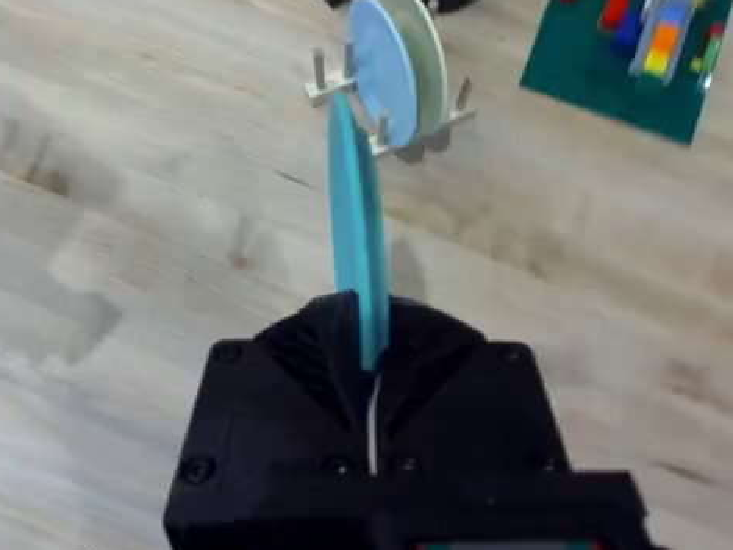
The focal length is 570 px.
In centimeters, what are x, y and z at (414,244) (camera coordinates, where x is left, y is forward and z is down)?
(-4.2, 49.0, -2.6)

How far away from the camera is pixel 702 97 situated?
51.0 centimetres

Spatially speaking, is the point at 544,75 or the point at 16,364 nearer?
the point at 16,364

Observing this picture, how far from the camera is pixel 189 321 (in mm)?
476

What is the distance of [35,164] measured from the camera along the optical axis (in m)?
0.49

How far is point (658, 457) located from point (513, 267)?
194 millimetres

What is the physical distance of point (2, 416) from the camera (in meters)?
0.46

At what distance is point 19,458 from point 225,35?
39.9 cm

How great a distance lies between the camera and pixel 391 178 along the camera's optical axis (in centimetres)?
49.8

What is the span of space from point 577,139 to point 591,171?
3.1cm

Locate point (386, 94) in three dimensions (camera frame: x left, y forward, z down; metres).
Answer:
(-0.016, 0.440, -0.140)

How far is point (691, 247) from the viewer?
49.5cm

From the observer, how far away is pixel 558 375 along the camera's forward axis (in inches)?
18.77

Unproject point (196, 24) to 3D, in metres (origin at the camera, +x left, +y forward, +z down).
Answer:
(0.155, 0.517, -0.229)

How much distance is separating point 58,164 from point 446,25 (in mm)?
366

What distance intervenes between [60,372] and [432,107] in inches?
14.38

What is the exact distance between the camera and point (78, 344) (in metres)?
0.47

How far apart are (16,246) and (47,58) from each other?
17.2cm

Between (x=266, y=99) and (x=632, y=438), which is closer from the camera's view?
(x=632, y=438)

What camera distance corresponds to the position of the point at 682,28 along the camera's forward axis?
1.457 ft
